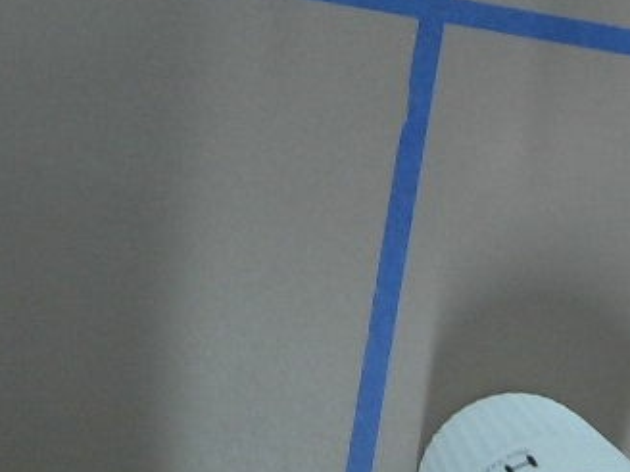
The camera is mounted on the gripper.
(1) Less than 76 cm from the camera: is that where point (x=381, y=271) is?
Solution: Yep
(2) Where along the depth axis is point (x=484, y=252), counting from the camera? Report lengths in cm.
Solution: Roughly 34.0 cm
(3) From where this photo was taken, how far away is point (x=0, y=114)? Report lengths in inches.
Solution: Roughly 13.0 in
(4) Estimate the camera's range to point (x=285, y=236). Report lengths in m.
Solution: Roughly 0.337 m
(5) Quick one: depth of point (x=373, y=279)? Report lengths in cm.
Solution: Roughly 34.0 cm
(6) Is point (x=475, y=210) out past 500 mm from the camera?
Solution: Nope
